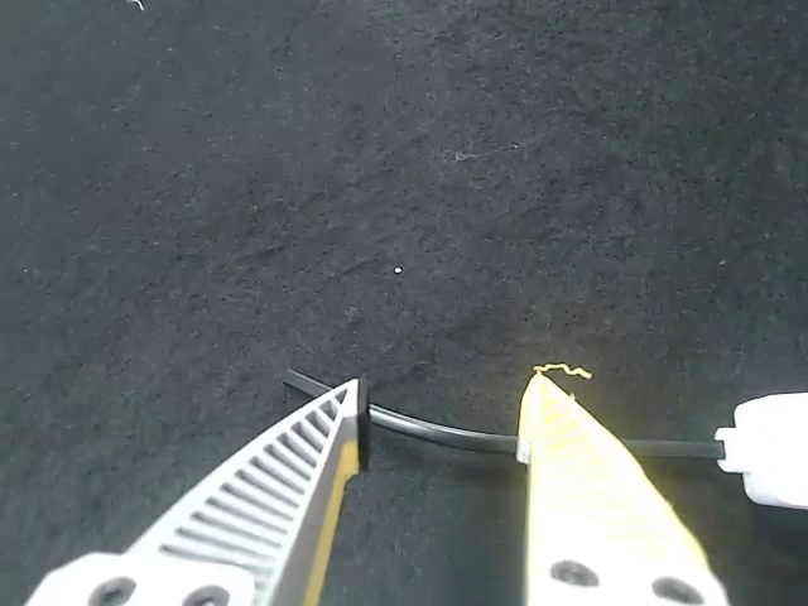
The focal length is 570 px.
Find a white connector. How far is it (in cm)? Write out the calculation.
Position in the image: (766, 441)
Edge pixels: (761, 398), (761, 503)
Span in pixels = 503 − 398 = 105 px
Actual span ≈ 2.7 cm
Distance = focal length × actual span ÷ span in pixels = 570 × 2.7 ÷ 105 = 14.7 cm
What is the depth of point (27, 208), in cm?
22.0
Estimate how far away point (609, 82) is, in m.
0.213
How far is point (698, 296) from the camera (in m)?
0.182
